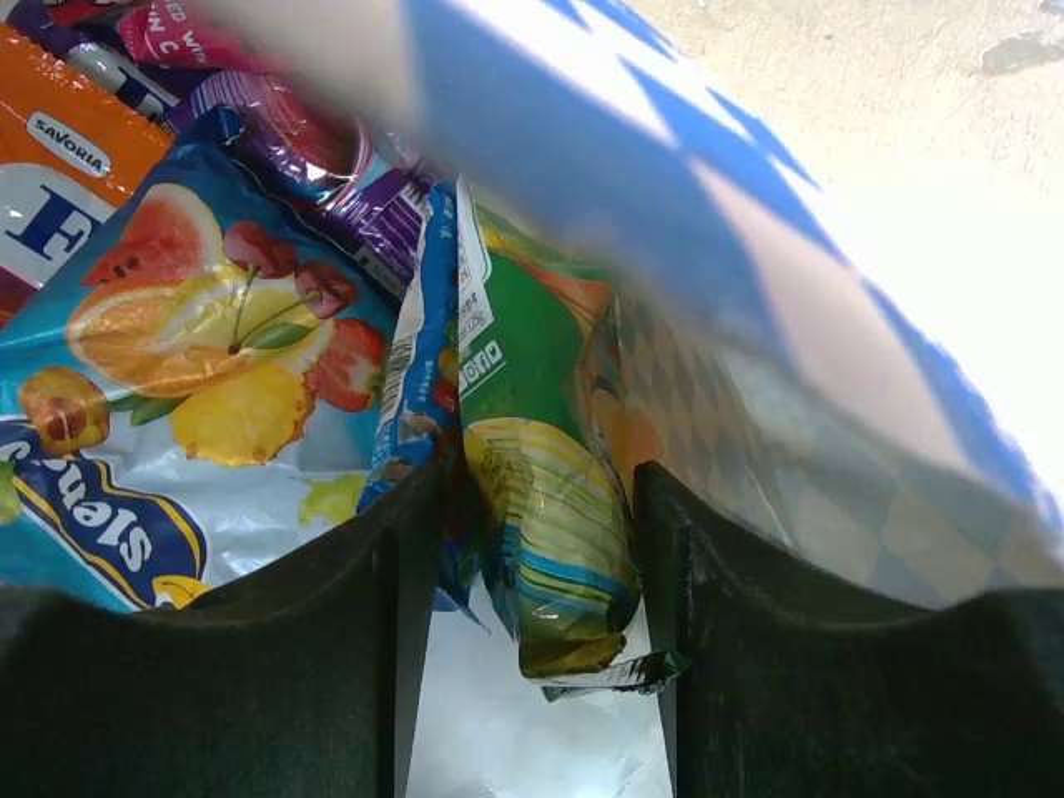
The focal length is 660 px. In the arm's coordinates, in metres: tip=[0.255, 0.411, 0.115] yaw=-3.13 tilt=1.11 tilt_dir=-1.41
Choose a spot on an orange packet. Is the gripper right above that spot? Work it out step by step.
Orange packet: at (65, 143)
Where the gripper would land: (537, 477)
Error right in the picture: about -0.143 m
Error up in the picture: about 0.104 m
Picture right, in the arm's axes = (cos(yaw), sin(yaw)) = (cos(-3.13), sin(-3.13)) = (-1.000, -0.012)
Picture up, in the arm's axes = (-sin(yaw), cos(yaw)) = (0.012, -1.000)
Move = error right * picture right + error up * picture up = -0.143 * (-1.000, -0.012) + 0.104 * (0.012, -1.000) = (0.144, -0.102) m
New position = tip + move = (0.255, 0.411) + (0.144, -0.102) = (0.399, 0.309) m
Distance to move = sqrt(0.144^2 + (-0.102)^2) = 0.176 m
Lined up (within 0.02 m)? 0.176 >= 0.02, so no
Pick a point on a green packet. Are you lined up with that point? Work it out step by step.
Green packet: at (532, 364)
Where the gripper would land: (537, 477)
Error right in the picture: about 0.004 m
Error up in the picture: about 0.022 m
Picture right, in the arm's axes = (cos(yaw), sin(yaw)) = (cos(-3.13), sin(-3.13)) = (-1.000, -0.012)
Picture up, in the arm's axes = (-sin(yaw), cos(yaw)) = (0.012, -1.000)
Move = error right * picture right + error up * picture up = 0.004 * (-1.000, -0.012) + 0.022 * (0.012, -1.000) = (-0.004, -0.022) m
New position = tip + move = (0.255, 0.411) + (-0.004, -0.022) = (0.251, 0.389) m
Distance to move = sqrt((-0.004)^2 + (-0.022)^2) = 0.022 m
Lined up (within 0.02 m)? 0.022 >= 0.02, so no
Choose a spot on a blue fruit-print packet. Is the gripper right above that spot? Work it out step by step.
Blue fruit-print packet: at (185, 384)
Where the gripper would land: (537, 477)
Error right in the picture: about -0.110 m
Error up in the picture: about 0.031 m
Picture right, in the arm's axes = (cos(yaw), sin(yaw)) = (cos(-3.13), sin(-3.13)) = (-1.000, -0.012)
Picture up, in the arm's axes = (-sin(yaw), cos(yaw)) = (0.012, -1.000)
Move = error right * picture right + error up * picture up = -0.110 * (-1.000, -0.012) + 0.031 * (0.012, -1.000) = (0.110, -0.030) m
New position = tip + move = (0.255, 0.411) + (0.110, -0.030) = (0.365, 0.381) m
Distance to move = sqrt(0.110^2 + (-0.030)^2) = 0.114 m
Lined up (within 0.02 m)? 0.114 >= 0.02, so no
